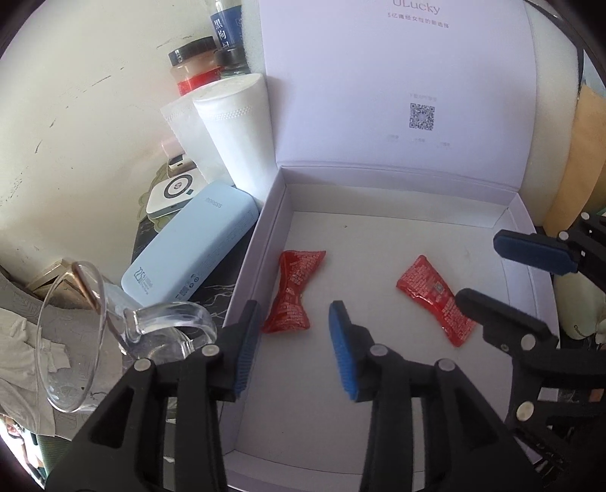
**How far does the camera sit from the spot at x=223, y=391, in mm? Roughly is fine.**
63 millimetres.

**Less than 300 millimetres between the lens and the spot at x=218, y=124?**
Yes.

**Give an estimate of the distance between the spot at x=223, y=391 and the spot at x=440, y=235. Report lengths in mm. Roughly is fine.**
205 millimetres.

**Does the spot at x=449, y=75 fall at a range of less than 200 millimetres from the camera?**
Yes.

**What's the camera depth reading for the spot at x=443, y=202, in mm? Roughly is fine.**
169 millimetres.

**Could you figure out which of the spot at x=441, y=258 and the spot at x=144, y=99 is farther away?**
The spot at x=144, y=99.

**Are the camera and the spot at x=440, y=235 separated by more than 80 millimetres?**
Yes.

